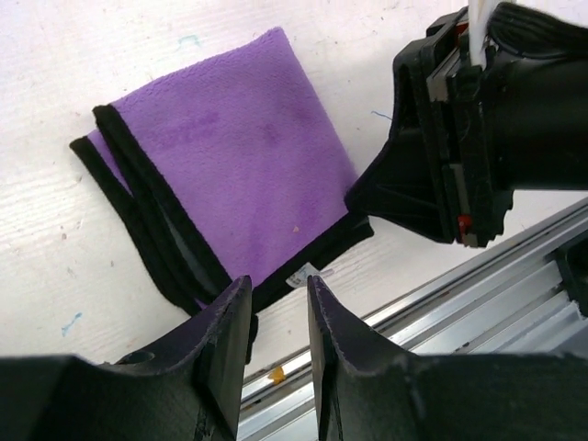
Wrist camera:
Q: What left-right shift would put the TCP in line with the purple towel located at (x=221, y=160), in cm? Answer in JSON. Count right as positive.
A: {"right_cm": -4.2}
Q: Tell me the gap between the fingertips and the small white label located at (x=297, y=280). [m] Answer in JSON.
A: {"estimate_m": 0.095}
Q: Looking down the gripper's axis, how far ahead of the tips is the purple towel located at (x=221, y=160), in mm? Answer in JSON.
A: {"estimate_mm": 105}
